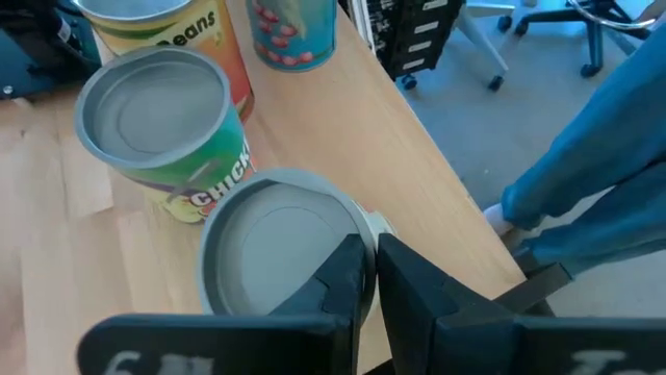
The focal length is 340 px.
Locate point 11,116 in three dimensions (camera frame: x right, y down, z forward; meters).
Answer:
(-0.394, -0.091, 0.405)

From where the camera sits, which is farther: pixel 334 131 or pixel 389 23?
pixel 389 23

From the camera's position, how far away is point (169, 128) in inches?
5.76

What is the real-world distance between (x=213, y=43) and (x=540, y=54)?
1820mm

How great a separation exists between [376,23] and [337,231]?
546 millimetres

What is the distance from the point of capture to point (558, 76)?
1514mm

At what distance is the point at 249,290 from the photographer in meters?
0.12

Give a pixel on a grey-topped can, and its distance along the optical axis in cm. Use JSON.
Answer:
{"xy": [273, 251], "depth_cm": 11.6}

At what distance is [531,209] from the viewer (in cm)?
99.5

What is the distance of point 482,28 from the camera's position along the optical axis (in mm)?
1637

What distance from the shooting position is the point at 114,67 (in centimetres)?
15.3

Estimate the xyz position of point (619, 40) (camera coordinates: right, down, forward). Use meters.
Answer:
(1.290, -0.687, 1.515)

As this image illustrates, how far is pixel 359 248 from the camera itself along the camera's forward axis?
9.3cm

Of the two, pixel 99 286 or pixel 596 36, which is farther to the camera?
pixel 596 36

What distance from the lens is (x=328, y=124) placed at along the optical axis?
0.805 feet

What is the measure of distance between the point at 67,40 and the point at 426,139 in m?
0.43

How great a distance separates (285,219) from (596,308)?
1385mm

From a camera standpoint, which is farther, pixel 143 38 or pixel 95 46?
pixel 95 46

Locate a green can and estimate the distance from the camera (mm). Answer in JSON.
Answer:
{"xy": [156, 115], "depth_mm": 149}
